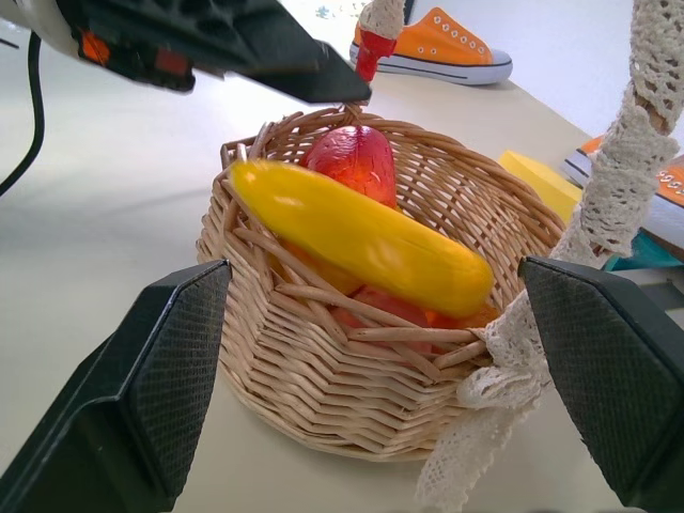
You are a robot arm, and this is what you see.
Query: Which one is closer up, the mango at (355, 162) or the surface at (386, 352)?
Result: The surface at (386, 352)
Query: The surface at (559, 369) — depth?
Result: 8.7cm
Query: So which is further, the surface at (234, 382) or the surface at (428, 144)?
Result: The surface at (428, 144)
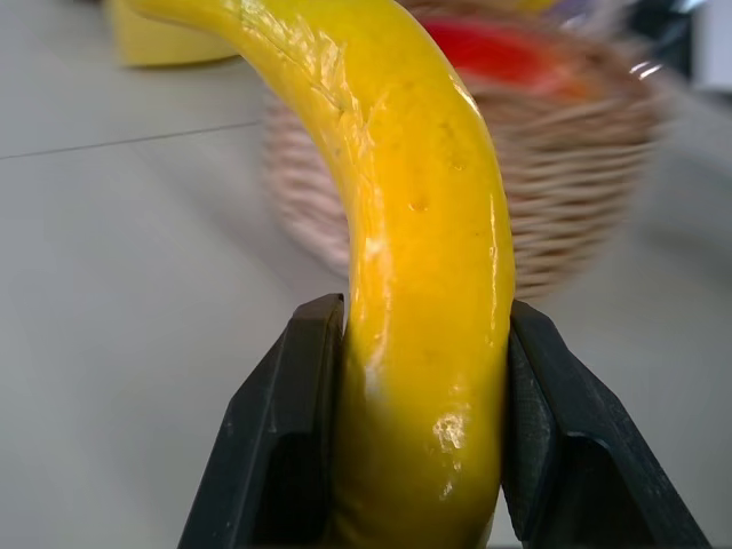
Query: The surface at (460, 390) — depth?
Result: 6.7cm
